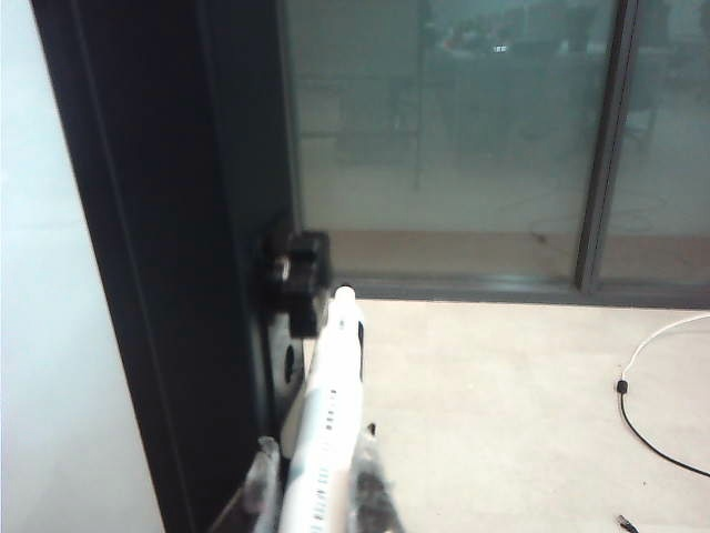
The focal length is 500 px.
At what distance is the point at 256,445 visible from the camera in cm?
10.4

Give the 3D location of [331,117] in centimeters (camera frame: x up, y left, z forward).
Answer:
(48.4, 9.9, 165.6)

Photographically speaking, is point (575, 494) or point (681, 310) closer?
point (575, 494)

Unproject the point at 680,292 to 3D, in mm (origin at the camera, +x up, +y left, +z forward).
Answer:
(-99, -1143, 1815)

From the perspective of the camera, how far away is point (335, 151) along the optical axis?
1.70 meters

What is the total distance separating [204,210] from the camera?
0.270 ft

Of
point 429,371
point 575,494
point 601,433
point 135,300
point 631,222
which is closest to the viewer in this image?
point 135,300

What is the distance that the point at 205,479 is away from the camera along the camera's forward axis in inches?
4.32

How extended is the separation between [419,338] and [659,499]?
0.78 metres

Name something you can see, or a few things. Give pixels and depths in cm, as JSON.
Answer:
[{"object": "pen", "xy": [330, 422], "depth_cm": 10.9}, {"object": "blocky black bracket", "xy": [297, 279], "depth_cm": 9.8}]

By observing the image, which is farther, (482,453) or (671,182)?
(671,182)

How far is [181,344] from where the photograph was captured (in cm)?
9.5

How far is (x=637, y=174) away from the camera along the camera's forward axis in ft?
5.45

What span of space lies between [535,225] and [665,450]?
0.81m

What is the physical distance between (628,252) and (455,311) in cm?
63.5

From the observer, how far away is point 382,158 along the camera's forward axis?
1.70 m

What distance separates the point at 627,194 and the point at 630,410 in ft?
2.38

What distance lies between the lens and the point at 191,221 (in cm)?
8.4
